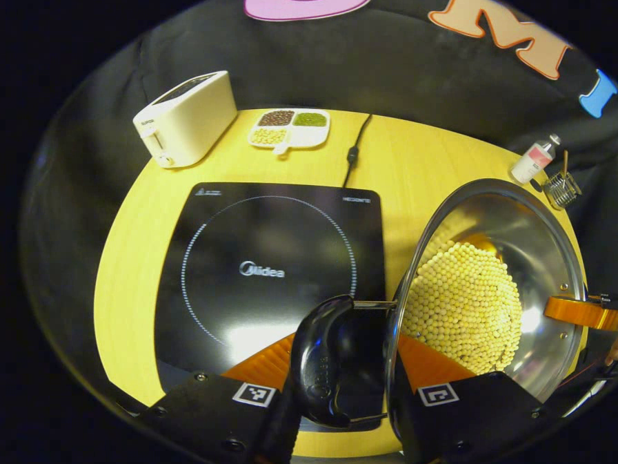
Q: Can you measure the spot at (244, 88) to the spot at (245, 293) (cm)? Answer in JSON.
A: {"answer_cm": 50.3}
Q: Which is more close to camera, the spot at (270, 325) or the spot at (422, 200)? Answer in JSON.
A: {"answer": "spot at (270, 325)"}
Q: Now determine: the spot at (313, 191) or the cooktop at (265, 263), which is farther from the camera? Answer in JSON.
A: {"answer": "spot at (313, 191)"}
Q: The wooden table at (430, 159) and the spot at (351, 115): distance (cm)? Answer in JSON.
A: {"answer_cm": 21.5}
